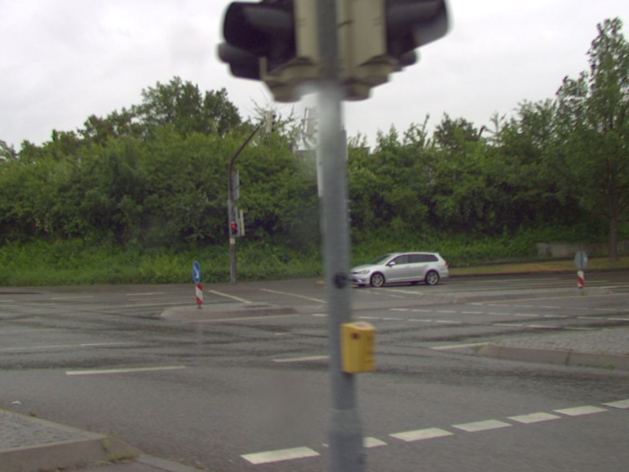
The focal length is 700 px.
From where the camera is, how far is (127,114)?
1946 inches

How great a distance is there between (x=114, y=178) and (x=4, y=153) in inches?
920

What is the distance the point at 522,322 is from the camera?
15256 mm

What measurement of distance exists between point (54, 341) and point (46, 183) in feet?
104

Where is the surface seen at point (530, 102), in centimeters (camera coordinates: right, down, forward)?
(1281, -775, 4307)

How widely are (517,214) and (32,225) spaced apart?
29981mm

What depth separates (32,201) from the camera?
40846 millimetres

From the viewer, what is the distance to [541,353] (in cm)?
1064

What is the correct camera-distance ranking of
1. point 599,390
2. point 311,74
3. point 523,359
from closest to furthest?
point 311,74, point 523,359, point 599,390

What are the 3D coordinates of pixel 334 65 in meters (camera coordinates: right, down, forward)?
(0.08, -0.66, 2.82)

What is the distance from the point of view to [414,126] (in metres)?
42.9

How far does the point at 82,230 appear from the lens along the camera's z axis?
132 ft

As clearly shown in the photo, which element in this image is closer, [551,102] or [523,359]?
[523,359]

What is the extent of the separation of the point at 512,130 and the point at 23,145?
124ft

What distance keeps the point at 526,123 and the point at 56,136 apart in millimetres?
37726

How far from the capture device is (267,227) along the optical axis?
41507 mm

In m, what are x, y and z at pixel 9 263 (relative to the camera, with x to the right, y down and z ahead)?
(-17.98, 1.58, 39.72)

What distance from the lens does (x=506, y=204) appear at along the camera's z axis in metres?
42.6

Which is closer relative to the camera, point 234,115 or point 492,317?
point 492,317

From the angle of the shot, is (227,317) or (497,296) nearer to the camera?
(227,317)

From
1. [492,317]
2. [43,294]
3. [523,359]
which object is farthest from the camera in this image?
[43,294]

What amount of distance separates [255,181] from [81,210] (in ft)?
34.0

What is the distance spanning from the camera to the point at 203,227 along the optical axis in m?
38.6
